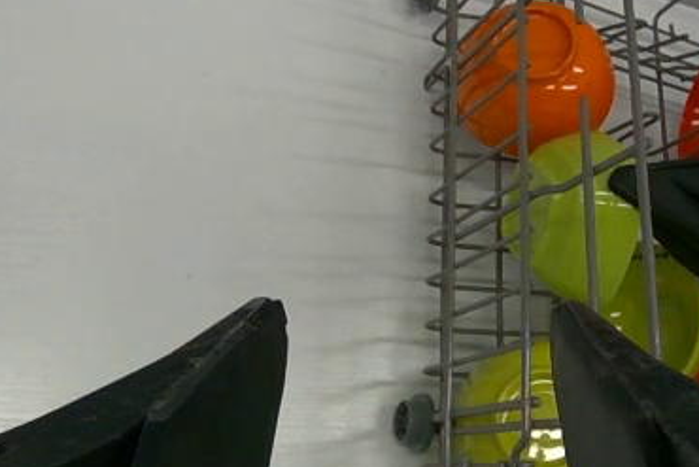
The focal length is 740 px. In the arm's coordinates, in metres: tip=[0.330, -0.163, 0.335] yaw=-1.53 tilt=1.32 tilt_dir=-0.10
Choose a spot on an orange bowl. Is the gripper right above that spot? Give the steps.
Orange bowl: pixel (567, 55)
Going straight down, the gripper lands at: (175, 458)
Gap right in the image ~ 0.191 m
Gap up in the image ~ 0.244 m
Image right, in the arm's axes = (cos(yaw), sin(yaw)) = (cos(-1.53), sin(-1.53)) = (0.041, -0.999)
Image up, in the arm's axes = (-sin(yaw), cos(yaw)) = (0.999, 0.041)
Move = gap right * image right + gap up * image up = 0.191 * (0.041, -0.999) + 0.244 * (0.999, 0.041) = (0.252, -0.181) m
Goal = tip + move = (0.330, -0.163) + (0.252, -0.181) = (0.582, -0.344) m
Length of the move = sqrt(0.252**2 + (-0.181)**2) = 0.310 m
Lined up (within 0.02 m)? 0.310 >= 0.02, so no
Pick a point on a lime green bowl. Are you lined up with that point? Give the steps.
Lime green bowl: pixel (554, 216)
Going straight down, the gripper lands at: (175, 458)
Gap right in the image ~ 0.169 m
Gap up in the image ~ 0.126 m
Image right, in the arm's axes = (cos(yaw), sin(yaw)) = (cos(-1.53), sin(-1.53)) = (0.041, -0.999)
Image up, in the arm's axes = (-sin(yaw), cos(yaw)) = (0.999, 0.041)
Move = gap right * image right + gap up * image up = 0.169 * (0.041, -0.999) + 0.126 * (0.999, 0.041) = (0.133, -0.164) m
Goal = tip + move = (0.330, -0.163) + (0.133, -0.164) = (0.463, -0.327) m
Length of the move = sqrt(0.133**2 + (-0.164)**2) = 0.211 m
Lined up (within 0.02 m)? 0.211 >= 0.02, so no
